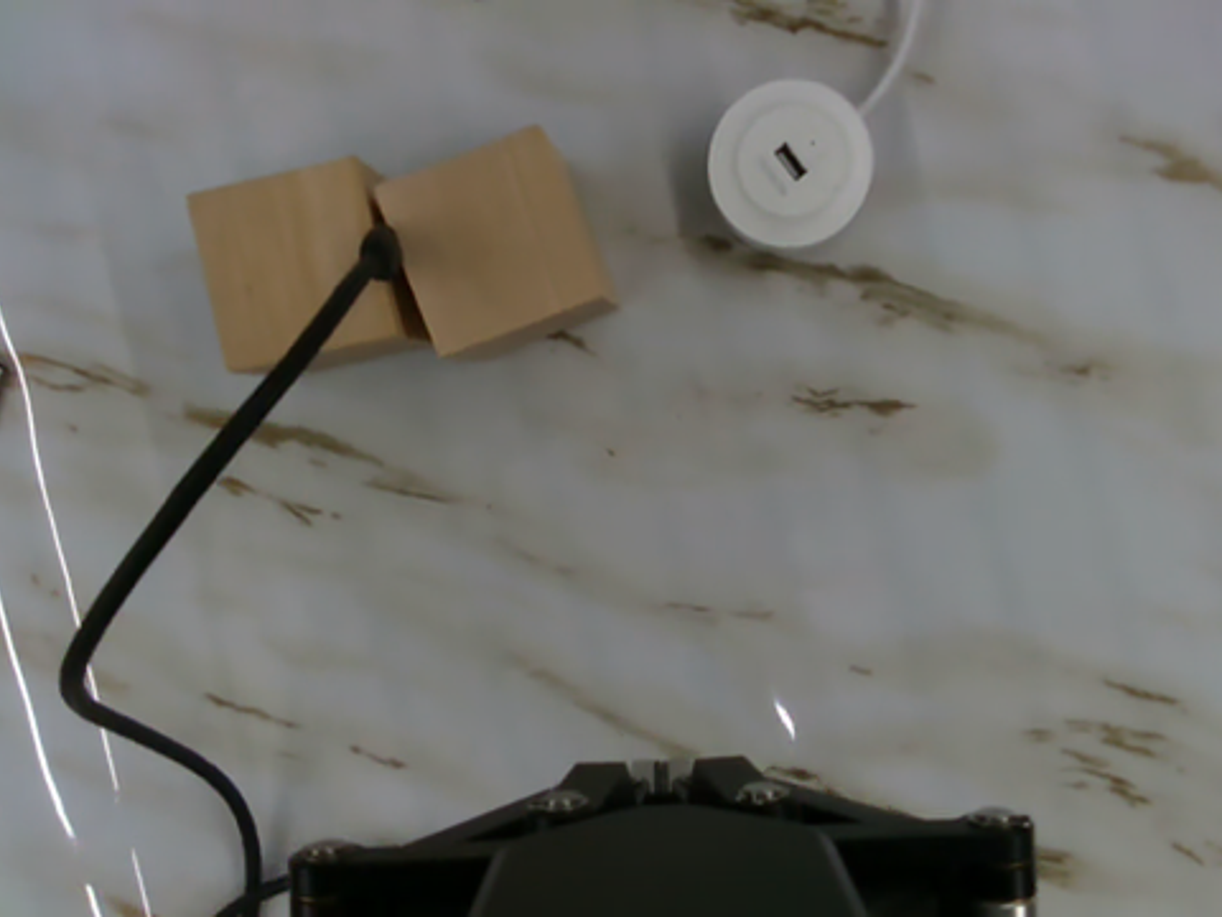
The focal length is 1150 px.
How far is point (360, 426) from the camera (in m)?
0.448
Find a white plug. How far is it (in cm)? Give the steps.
Location: (793, 149)
Endpoints: (790, 80), (790, 248)
Apparent size = 248 - 80 = 168 px
Actual size ≈ 5.9 cm
Distance from the camera = focal length × actual size / apparent size = 1150 × 5.9 / 168 = 40.4 cm
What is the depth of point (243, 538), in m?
0.453
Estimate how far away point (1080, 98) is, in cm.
42.8
